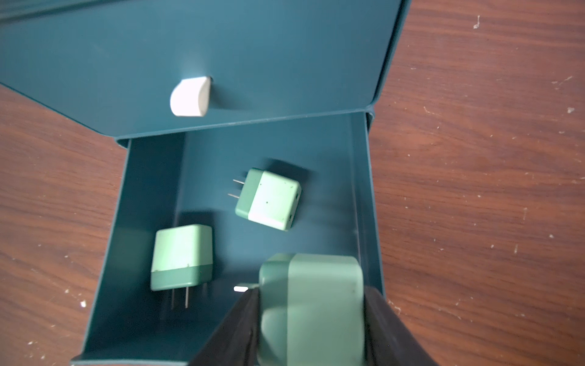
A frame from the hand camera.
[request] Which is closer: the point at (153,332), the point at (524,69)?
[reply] point at (153,332)
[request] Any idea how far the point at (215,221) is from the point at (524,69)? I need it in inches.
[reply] 13.9
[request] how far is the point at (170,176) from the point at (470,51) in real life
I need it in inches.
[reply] 13.7
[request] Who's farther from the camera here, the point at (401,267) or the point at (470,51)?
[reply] point at (470,51)
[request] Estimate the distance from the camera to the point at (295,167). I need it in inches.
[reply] 8.2
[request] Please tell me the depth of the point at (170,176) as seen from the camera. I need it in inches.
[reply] 8.0
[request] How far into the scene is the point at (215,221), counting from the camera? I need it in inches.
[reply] 7.9
